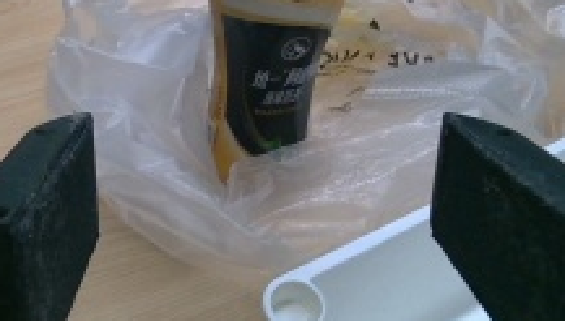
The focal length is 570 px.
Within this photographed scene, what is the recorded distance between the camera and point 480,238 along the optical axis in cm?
9.4

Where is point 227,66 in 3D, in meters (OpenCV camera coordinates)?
(-0.025, -0.042, 0.251)

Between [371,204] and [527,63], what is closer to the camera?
[371,204]

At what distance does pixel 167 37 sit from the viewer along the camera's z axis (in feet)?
0.911

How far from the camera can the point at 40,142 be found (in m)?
0.085

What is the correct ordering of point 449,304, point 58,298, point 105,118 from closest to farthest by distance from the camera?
point 58,298, point 105,118, point 449,304

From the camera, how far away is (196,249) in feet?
0.640

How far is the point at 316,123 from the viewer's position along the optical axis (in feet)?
1.151

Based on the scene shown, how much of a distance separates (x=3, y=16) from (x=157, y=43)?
19.5 centimetres

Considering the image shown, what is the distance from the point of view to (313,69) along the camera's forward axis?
257mm

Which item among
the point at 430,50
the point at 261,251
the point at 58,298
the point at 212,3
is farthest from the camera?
the point at 430,50

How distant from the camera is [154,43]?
10.77 inches

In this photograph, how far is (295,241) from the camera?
0.619 ft

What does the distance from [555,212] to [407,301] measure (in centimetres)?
16.9

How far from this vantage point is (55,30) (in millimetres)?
390

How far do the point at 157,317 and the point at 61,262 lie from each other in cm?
18.0

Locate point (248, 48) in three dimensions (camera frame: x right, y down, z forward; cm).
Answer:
(-1.5, -4.7, 23.6)

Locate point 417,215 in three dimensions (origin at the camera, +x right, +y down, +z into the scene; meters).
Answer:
(0.046, 0.019, 0.208)

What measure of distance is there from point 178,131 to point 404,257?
98 mm

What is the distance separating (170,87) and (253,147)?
6.2cm

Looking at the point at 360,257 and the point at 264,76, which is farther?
the point at 264,76

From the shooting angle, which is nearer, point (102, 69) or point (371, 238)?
point (371, 238)

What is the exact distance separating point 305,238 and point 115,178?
73 mm
